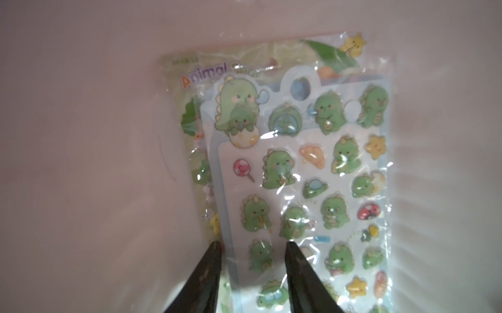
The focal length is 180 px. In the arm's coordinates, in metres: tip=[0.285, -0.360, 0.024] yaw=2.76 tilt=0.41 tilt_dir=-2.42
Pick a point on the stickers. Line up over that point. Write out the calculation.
Stickers: at (312, 176)
Spot straight below the gripper: (249, 247)
Error right in the image ≈ 0.035 m
Error up in the image ≈ 0.039 m
Image right, in the arm's axes = (cos(yaw), sin(yaw)) = (cos(2.76), sin(2.76)) = (-0.928, 0.372)
Image up, in the arm's axes = (-sin(yaw), cos(yaw)) = (-0.372, -0.928)
Move = error right * image right + error up * image up = 0.035 * (-0.928, 0.372) + 0.039 * (-0.372, -0.928) = (-0.047, -0.023) m
New position = tip + move = (0.285, -0.360) + (-0.047, -0.023) = (0.238, -0.383) m
Length of the move = sqrt((-0.047)^2 + (-0.023)^2) = 0.052 m
Already lined up (within 0.02 m)? 0.052 >= 0.02, so no
